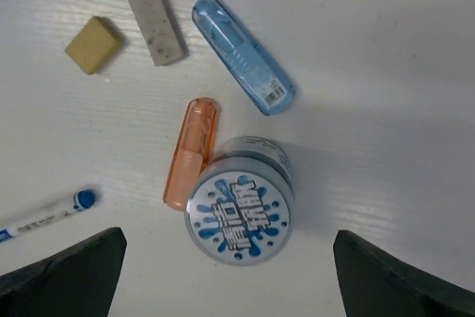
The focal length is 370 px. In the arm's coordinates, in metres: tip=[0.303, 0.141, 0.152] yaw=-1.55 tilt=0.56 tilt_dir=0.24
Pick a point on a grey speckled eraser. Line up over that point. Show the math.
Grey speckled eraser: pixel (146, 0)
Spot straight below the gripper: (246, 191)
Offset right in the picture: about -0.073 m
Offset up in the picture: about 0.106 m
Picture right, in the arm's axes = (cos(yaw), sin(yaw)) = (cos(-1.55), sin(-1.55)) = (0.021, -1.000)
Picture up, in the arm's axes = (-sin(yaw), cos(yaw)) = (1.000, 0.021)
Move = offset right * picture right + offset up * picture up = -0.073 * (0.021, -1.000) + 0.106 * (1.000, 0.021) = (0.104, 0.075) m
New position = tip + move = (0.303, 0.141) + (0.104, 0.075) = (0.407, 0.216) m
Length of the move = sqrt(0.104^2 + 0.075^2) = 0.128 m
Lined up already (within 0.02 m)? 0.128 >= 0.02, so no
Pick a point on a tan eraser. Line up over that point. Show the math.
Tan eraser: pixel (96, 42)
Spot straight below the gripper: (246, 191)
Offset right in the picture: about -0.108 m
Offset up in the picture: about 0.080 m
Picture right, in the arm's axes = (cos(yaw), sin(yaw)) = (cos(-1.55), sin(-1.55)) = (0.021, -1.000)
Picture up, in the arm's axes = (-sin(yaw), cos(yaw)) = (1.000, 0.021)
Move = offset right * picture right + offset up * picture up = -0.108 * (0.021, -1.000) + 0.080 * (1.000, 0.021) = (0.078, 0.110) m
New position = tip + move = (0.303, 0.141) + (0.078, 0.110) = (0.381, 0.251) m
Length of the move = sqrt(0.078^2 + 0.110^2) = 0.135 m
Lined up already (within 0.02 m)? 0.135 >= 0.02, so no
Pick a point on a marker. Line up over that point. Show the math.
Marker: pixel (65, 208)
Spot straight below the gripper: (246, 191)
Offset right in the picture: about -0.152 m
Offset up in the picture: about -0.041 m
Picture right, in the arm's axes = (cos(yaw), sin(yaw)) = (cos(-1.55), sin(-1.55)) = (0.021, -1.000)
Picture up, in the arm's axes = (-sin(yaw), cos(yaw)) = (1.000, 0.021)
Move = offset right * picture right + offset up * picture up = -0.152 * (0.021, -1.000) + (-0.041) * (1.000, 0.021) = (-0.044, 0.151) m
New position = tip + move = (0.303, 0.141) + (-0.044, 0.151) = (0.259, 0.292) m
Length of the move = sqrt((-0.044)^2 + 0.151^2) = 0.157 m
Lined up already (within 0.02 m)? 0.157 >= 0.02, so no
